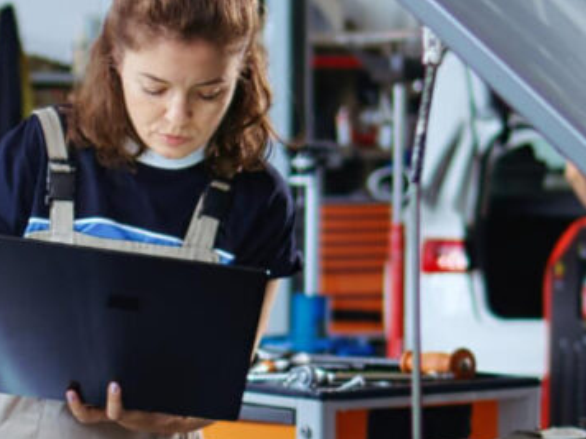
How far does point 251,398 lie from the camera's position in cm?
290

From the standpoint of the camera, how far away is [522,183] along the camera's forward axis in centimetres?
531

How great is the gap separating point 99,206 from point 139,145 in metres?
0.10

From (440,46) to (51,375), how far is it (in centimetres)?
60

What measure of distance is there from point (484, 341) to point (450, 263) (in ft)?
0.93

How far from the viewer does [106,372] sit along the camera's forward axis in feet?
5.78

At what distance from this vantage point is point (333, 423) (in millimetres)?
2766

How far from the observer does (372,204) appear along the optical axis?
953 cm

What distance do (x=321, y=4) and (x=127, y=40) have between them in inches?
348

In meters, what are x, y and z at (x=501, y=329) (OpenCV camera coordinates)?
(0.69, 0.37, 5.06)

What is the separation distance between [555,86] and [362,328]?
26.8 feet

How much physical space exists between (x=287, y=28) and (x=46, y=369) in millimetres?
3775

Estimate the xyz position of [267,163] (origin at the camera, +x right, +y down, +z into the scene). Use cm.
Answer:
(-3, -7, 204)

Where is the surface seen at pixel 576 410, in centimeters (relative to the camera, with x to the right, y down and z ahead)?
(89, 60, 478)

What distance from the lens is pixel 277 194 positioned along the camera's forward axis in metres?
2.00

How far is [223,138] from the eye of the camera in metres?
1.96

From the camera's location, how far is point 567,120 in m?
1.01

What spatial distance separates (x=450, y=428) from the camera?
3.01 m
